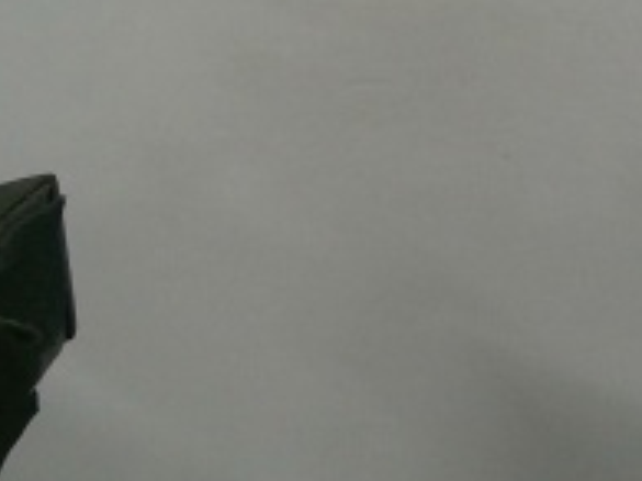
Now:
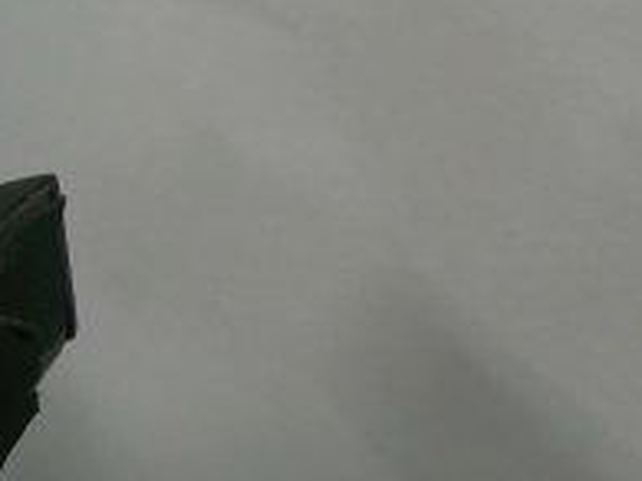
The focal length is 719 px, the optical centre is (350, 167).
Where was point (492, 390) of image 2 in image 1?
[132, 151]
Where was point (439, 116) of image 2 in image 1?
out of view
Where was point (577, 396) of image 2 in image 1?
[206, 136]
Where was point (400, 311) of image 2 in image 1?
[47, 116]
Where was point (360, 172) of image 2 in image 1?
[4, 24]
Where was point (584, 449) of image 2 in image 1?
[215, 172]
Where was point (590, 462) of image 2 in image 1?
[222, 181]
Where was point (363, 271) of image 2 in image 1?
[13, 95]
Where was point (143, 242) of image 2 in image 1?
out of view
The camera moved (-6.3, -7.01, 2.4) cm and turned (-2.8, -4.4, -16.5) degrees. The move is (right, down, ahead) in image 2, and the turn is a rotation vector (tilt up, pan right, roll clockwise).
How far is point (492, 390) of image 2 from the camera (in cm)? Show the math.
Match in image 1: (132, 151)
Lens distortion: small
Corrected for the turn = (132, 151) rotated by (2.8, 4.4, 16.5) degrees = (208, 64)
Disparity in y = 64 - 390 = -326 px
Pixels from centre = 64 - 167 = -103 px
Depth = (focal length × move down - pixels from centre × move ahead) / disparity = (719 × (-7.01) - (-103) × 2.4) / (-326) = (-5040.19 - (-247.2)) / (-326) = -4792.99 / (-326) = 14.7 cm
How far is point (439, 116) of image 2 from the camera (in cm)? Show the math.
Match in image 1: out of view, so can't triangulate
Estimated depth ≈ 17.3 cm
